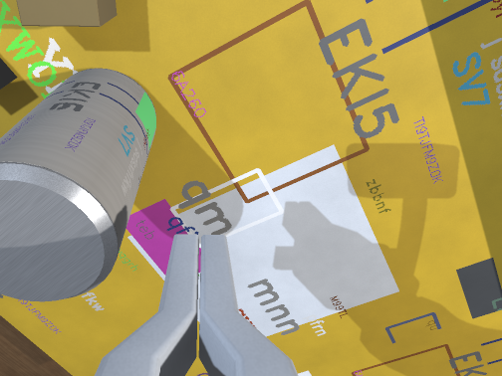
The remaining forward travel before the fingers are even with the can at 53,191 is 0.8 cm.
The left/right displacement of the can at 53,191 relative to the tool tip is 4.9 cm to the left.
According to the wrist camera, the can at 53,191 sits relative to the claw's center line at 2.3 cm up.
